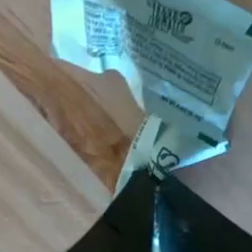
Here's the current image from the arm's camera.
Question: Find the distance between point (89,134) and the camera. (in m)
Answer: 0.107m

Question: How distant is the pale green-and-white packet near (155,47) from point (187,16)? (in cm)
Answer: 1.1cm

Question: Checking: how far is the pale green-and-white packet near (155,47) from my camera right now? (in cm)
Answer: 9.4cm

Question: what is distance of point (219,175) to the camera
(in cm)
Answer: 10.8cm

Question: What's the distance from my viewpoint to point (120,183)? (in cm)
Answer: 10.9cm

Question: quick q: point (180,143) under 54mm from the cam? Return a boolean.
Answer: False

